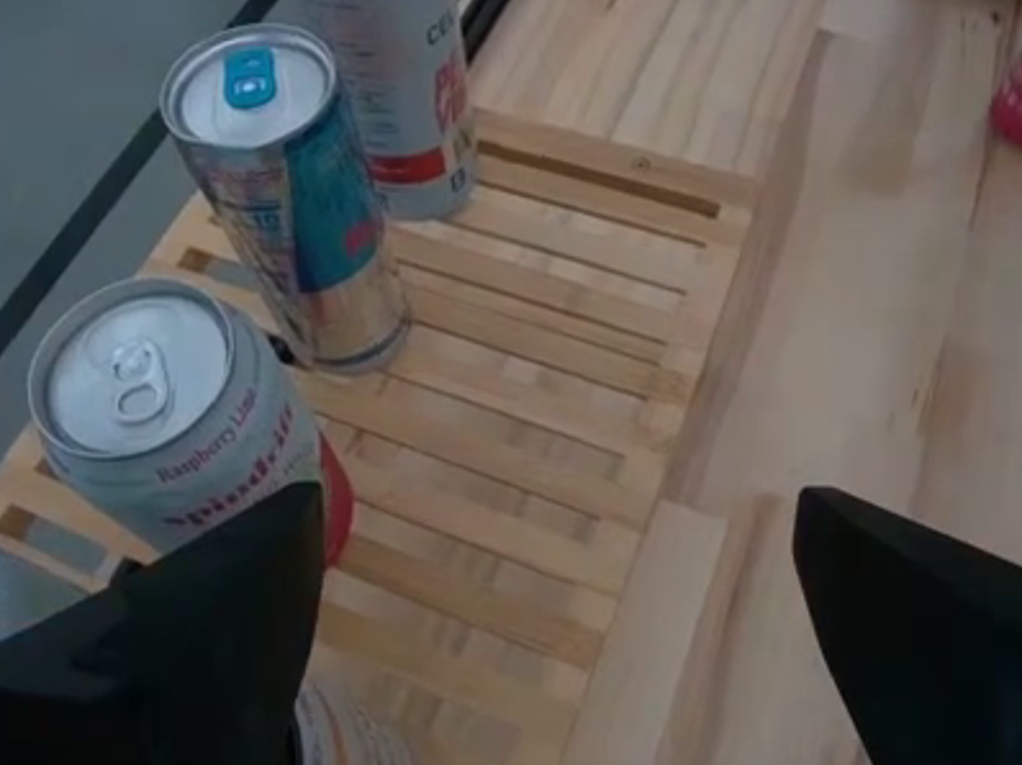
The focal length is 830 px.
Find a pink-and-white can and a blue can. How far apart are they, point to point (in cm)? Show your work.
Pink-and-white can: pixel (181, 435), depth ≈ 20.1 cm
Blue can: pixel (299, 186), depth ≈ 24.1 cm
Difference in the image plane ≈ 7.3 cm
Depth difference = 24.1 - 20.1 = 4.0 cm
Total distance = sqrt(difference in the image plane^2 + depth difference^2) = sqrt(7.3^2 + 4.0^2) = 8.3 cm
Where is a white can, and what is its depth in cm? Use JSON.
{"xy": [386, 34], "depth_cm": 27.8}
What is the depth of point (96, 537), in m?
0.318
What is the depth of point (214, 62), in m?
0.243
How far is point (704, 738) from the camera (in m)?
0.420
